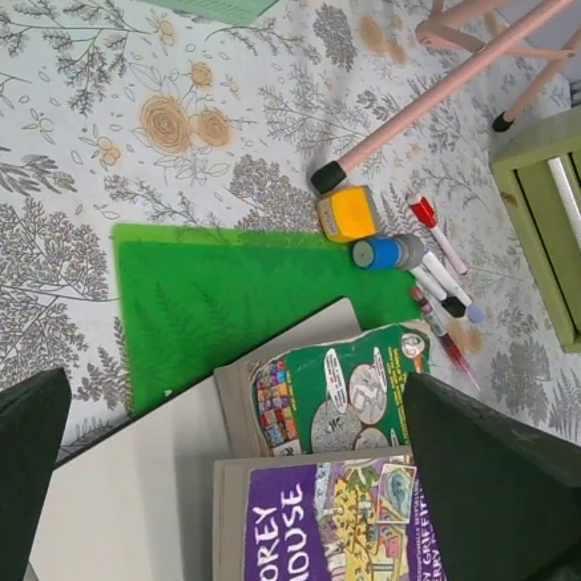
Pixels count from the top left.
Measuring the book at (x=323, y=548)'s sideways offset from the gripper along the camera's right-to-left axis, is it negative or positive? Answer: negative
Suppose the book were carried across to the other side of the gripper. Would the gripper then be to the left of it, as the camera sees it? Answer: no
